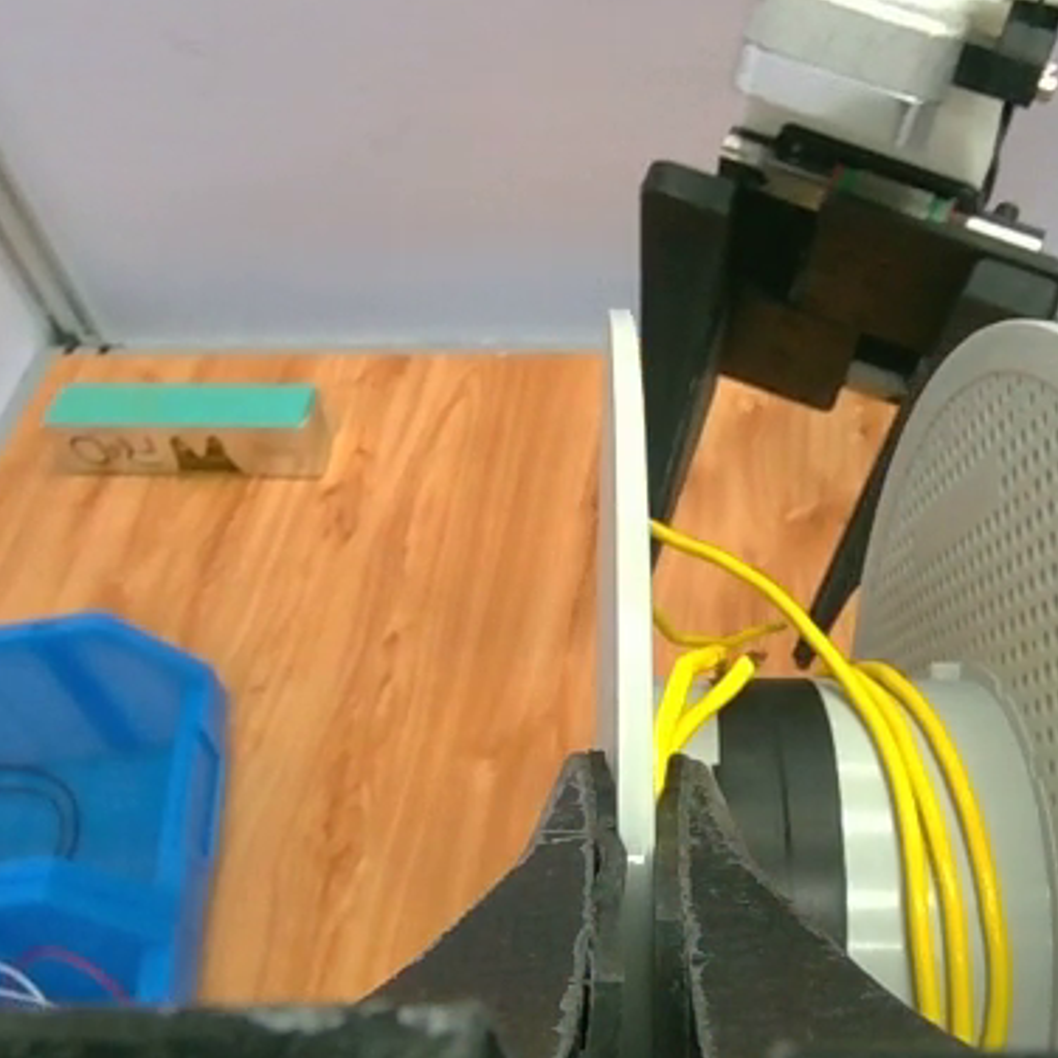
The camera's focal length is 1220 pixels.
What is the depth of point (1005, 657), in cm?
17.9
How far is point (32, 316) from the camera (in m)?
0.960
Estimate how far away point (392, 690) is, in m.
0.720
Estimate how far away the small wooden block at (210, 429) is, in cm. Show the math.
Physical size ≈ 19.6 cm
Endpoints: (46, 426), (333, 432)
Size in the image = √((333 - 46)² + (432 - 426)²) = 287 px
Distance from the camera = focal length × physical size / size in the image = 1220 × 19.6 / 287 = 83.3 cm
